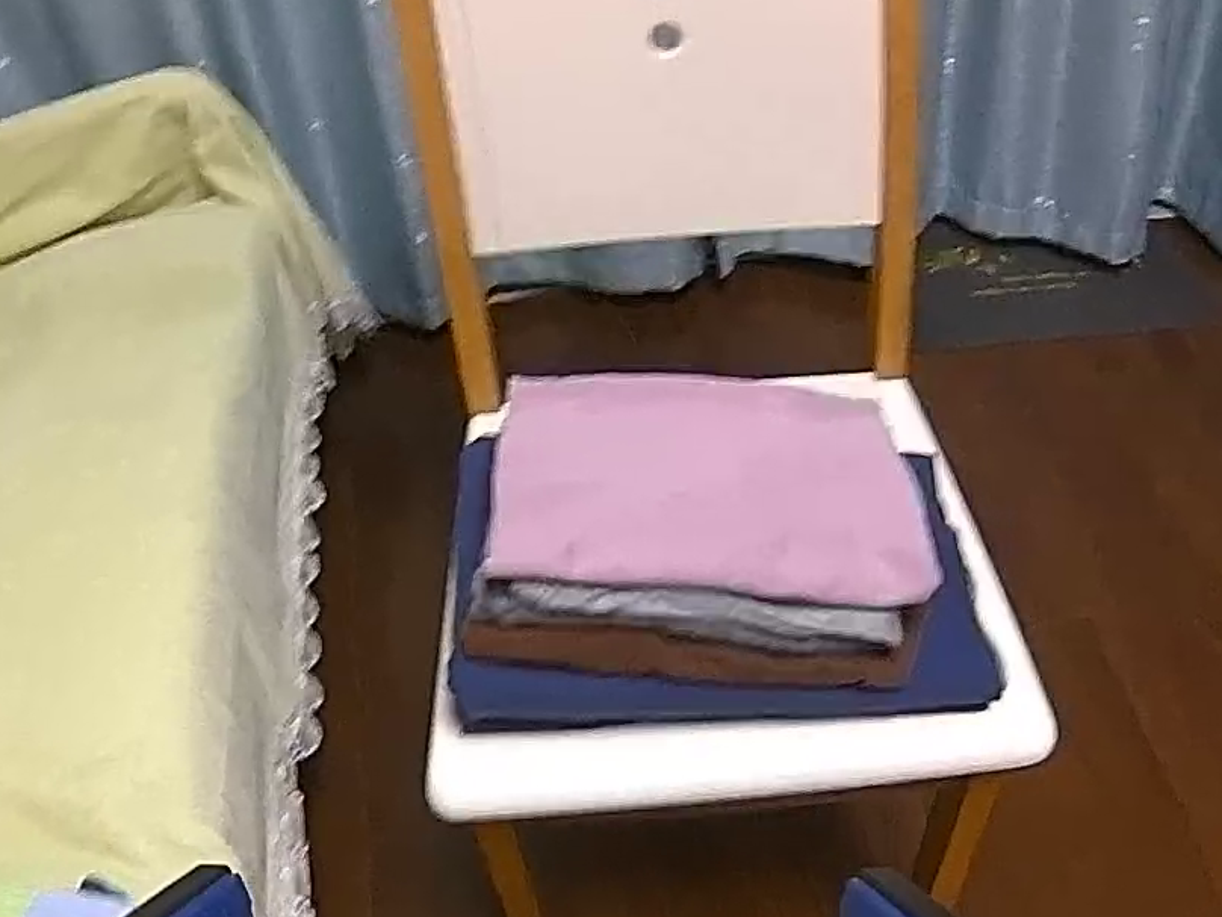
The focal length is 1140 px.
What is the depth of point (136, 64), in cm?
133.1
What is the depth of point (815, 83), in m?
0.753
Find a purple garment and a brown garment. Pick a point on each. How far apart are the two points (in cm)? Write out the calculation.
Purple garment: at (625, 478), depth: about 66.8 cm
Brown garment: at (542, 642), depth: about 65.7 cm
Gap in the image plane: about 10.8 cm
Depth gap = 66.8 - 65.7 = 1.1 cm
Straight-line distance = sqrt(gap in the image plane^2 + depth gap^2) = sqrt(10.8^2 + 1.1^2) = 10.9 cm
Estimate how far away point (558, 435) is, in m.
0.693
